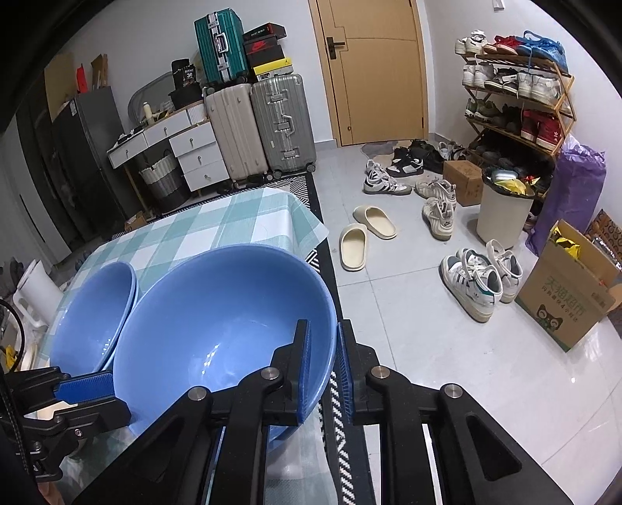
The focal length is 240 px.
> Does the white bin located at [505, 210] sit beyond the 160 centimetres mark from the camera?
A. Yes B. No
B
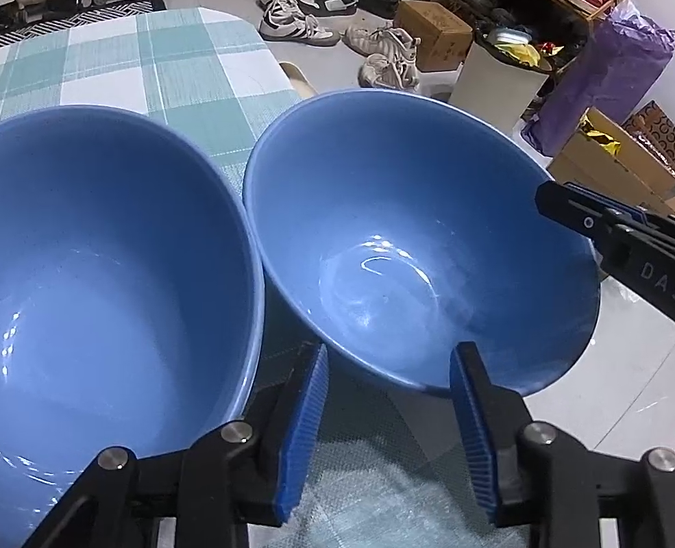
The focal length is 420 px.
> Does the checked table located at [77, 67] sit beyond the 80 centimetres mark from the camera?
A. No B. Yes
A
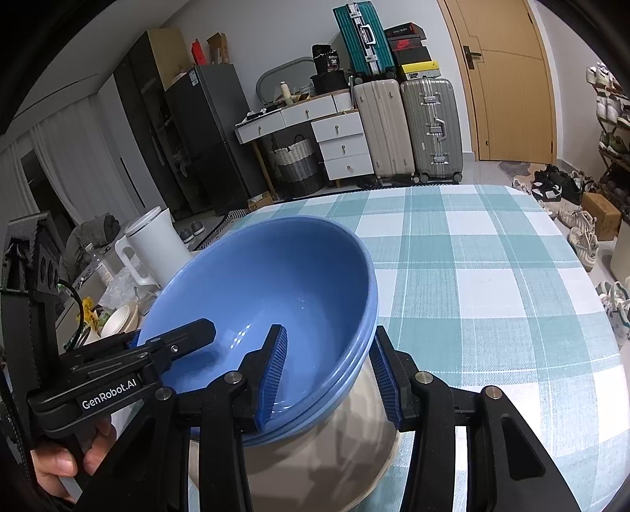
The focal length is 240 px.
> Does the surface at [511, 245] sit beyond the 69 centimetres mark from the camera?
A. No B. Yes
A
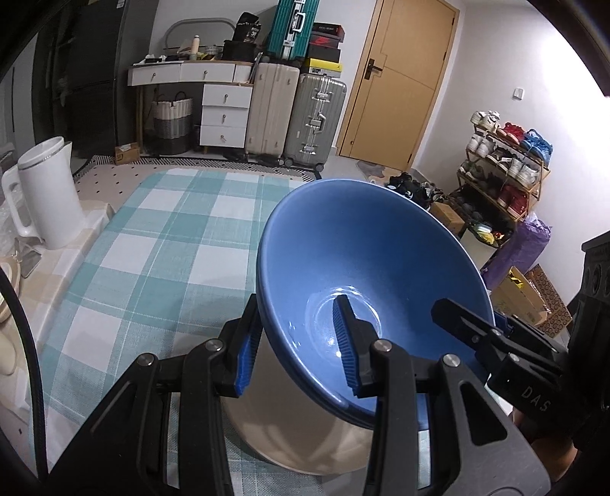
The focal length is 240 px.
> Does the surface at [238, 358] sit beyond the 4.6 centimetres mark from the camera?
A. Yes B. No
A
